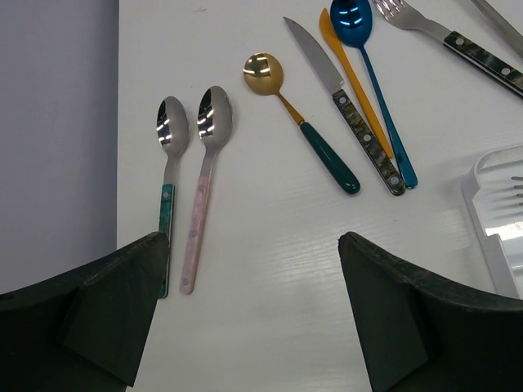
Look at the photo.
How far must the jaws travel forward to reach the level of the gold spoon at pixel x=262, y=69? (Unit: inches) 9.0
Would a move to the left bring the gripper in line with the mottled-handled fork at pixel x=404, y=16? no
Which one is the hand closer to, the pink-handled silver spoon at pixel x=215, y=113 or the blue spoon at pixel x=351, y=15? pink-handled silver spoon
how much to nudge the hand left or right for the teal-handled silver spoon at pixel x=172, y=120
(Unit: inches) 3.6 left
